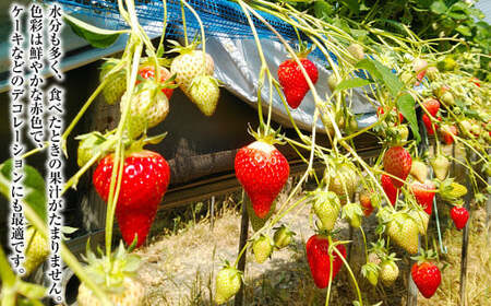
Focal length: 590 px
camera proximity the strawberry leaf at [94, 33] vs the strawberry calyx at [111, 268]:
strawberry calyx
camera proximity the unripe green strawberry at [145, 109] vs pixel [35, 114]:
unripe green strawberry at [145, 109]
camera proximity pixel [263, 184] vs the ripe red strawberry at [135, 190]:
ripe red strawberry at [135, 190]
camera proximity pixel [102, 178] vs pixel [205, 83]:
pixel [102, 178]
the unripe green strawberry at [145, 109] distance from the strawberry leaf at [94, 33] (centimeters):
7
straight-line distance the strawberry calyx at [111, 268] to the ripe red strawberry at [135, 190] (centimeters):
5
